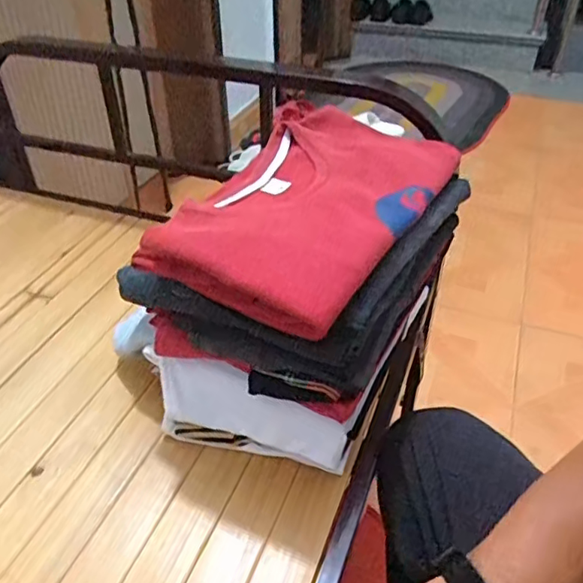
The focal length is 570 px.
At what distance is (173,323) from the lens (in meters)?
0.545

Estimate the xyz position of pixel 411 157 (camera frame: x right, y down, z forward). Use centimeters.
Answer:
(12.9, -14.5, 61.7)

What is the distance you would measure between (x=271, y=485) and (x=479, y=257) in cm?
123.1

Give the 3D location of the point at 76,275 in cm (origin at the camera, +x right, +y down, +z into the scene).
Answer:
(-30.1, -2.3, 79.9)

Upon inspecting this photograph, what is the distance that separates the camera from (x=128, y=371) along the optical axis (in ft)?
2.146

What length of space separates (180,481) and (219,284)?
0.713ft

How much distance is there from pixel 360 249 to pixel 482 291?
3.532ft

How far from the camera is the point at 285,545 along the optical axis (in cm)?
50.8

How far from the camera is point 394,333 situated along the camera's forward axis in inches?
21.40

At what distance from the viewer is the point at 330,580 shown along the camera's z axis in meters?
0.478

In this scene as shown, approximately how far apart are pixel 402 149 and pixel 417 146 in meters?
0.023

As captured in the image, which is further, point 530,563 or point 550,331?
point 550,331

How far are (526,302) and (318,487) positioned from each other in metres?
0.947

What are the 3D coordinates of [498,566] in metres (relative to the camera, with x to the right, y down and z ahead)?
(0.132, 0.175, 0.363)

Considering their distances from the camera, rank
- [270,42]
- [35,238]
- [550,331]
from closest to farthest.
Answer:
[35,238] → [550,331] → [270,42]

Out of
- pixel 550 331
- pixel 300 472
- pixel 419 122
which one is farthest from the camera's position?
pixel 550 331

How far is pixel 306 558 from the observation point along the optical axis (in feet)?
1.633

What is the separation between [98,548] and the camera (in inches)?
19.77

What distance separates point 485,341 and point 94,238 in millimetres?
911

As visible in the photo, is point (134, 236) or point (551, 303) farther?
point (551, 303)

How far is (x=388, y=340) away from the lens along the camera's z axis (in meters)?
0.534

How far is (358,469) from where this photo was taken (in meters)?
0.545

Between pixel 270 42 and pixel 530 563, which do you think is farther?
pixel 270 42
